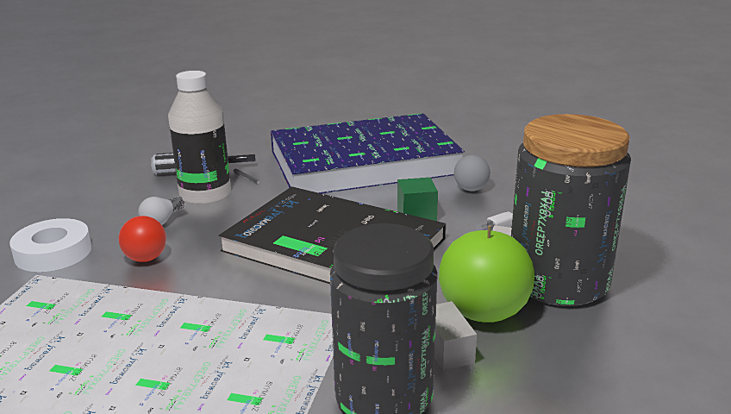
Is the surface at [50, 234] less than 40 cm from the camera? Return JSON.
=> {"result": false}
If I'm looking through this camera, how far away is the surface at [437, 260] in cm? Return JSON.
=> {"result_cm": 69.5}
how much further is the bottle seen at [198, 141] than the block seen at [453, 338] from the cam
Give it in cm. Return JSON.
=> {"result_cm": 23.3}
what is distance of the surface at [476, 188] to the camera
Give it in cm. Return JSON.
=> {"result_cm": 81.2}
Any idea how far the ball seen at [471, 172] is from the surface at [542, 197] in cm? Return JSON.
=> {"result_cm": 22.0}
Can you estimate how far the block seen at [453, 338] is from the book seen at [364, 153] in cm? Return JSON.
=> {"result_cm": 35.5}
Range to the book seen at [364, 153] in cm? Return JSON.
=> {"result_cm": 85.4}
